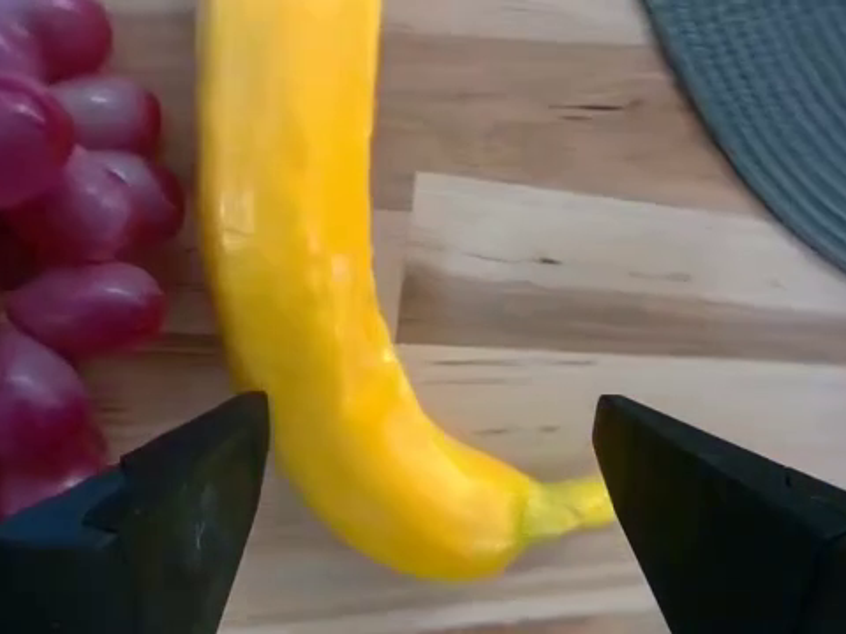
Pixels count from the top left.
From this vantage point, how far off is the banana?
(A) 12.7 cm (B) 23.6 cm (C) 6.8 cm (D) 3.7 cm
(A)

Based on the wrist camera, what up or down move of the end effector aligns it with the banana?
(A) 2.8 cm down (B) 2.8 cm up
(A)

